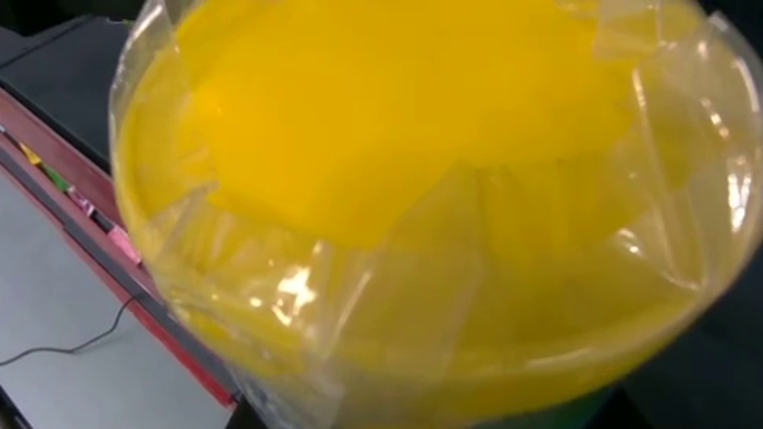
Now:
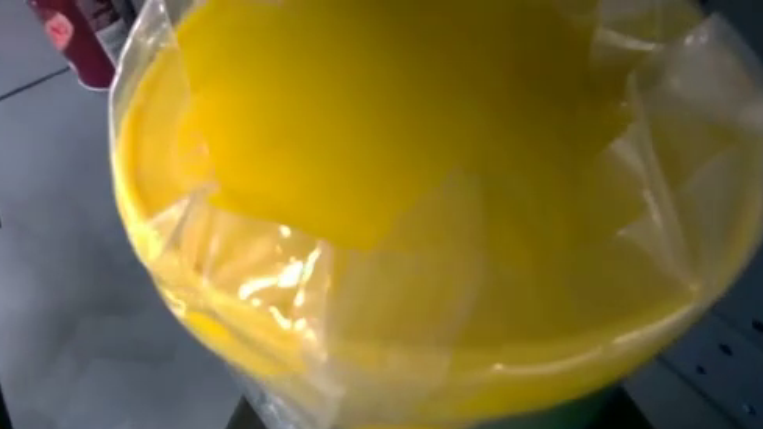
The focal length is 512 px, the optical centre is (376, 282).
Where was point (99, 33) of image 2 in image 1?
out of view
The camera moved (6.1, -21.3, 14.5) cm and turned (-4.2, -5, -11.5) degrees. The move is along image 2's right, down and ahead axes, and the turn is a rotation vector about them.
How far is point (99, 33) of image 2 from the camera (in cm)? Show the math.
Same point in image 1: out of view, so can't triangulate
Depth ≈ 35.7 cm
